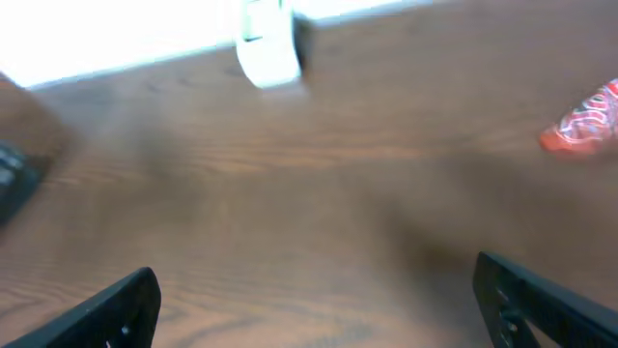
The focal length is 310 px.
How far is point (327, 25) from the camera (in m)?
0.573
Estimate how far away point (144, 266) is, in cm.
38.2
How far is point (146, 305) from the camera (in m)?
0.089
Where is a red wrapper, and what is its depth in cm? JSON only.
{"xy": [577, 135], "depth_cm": 28.5}
